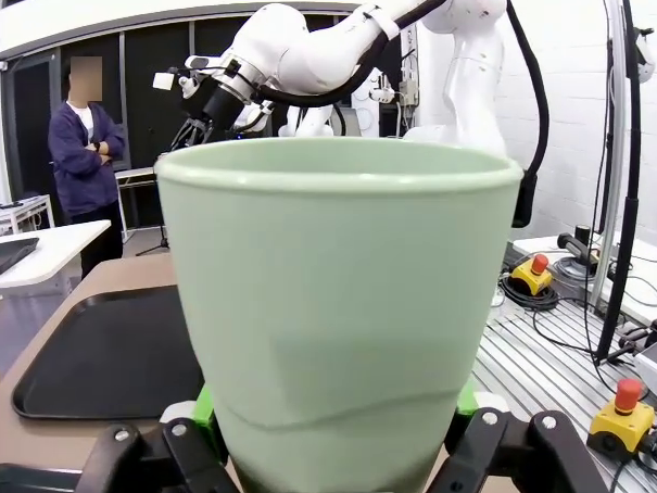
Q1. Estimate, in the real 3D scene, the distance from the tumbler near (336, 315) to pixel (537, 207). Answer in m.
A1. 3.41

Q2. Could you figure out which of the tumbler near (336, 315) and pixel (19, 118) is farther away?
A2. pixel (19, 118)

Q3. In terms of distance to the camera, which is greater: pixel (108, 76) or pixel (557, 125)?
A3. pixel (108, 76)

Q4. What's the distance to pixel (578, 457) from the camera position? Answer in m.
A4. 0.07

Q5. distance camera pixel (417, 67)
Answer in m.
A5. 4.48

